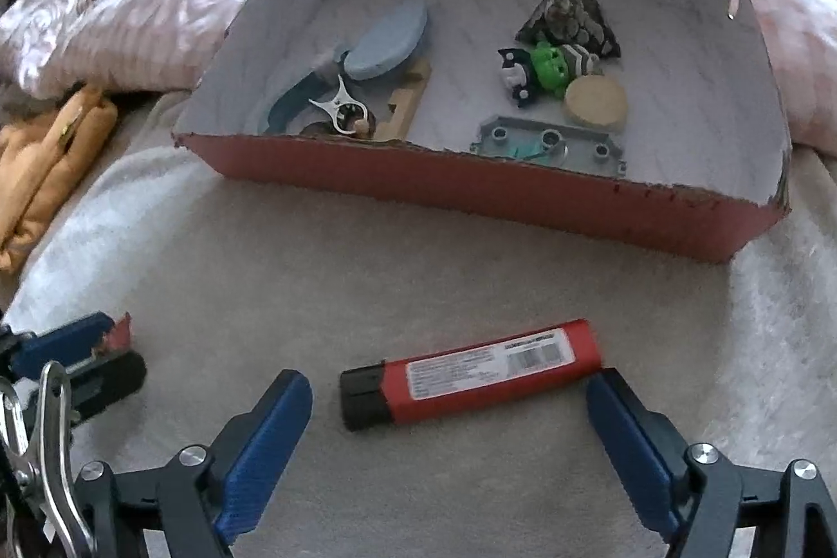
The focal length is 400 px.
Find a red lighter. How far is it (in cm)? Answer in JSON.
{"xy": [520, 366], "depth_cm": 11.4}
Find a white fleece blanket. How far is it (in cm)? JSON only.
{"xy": [487, 540], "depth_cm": 9.3}
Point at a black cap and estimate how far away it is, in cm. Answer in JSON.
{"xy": [362, 401], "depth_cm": 11.2}
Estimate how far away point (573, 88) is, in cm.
16.3
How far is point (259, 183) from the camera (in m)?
0.20
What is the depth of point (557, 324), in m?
0.13
